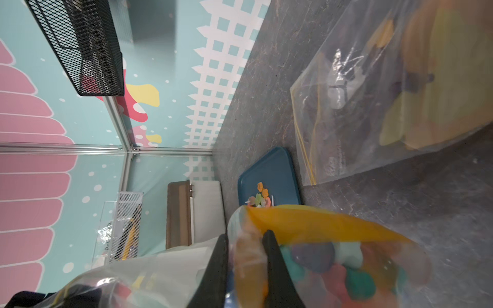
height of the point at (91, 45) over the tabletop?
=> 35.5 centimeters
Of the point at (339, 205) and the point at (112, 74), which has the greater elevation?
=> The point at (112, 74)
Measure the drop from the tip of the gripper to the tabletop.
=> 17.3 centimeters
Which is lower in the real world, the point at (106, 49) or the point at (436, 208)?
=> The point at (436, 208)
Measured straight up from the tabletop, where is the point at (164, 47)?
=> 24.0 centimeters
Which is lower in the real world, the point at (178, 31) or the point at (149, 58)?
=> The point at (178, 31)
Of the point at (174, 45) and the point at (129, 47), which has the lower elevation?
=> The point at (174, 45)
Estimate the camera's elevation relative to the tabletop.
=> 21.1 centimeters
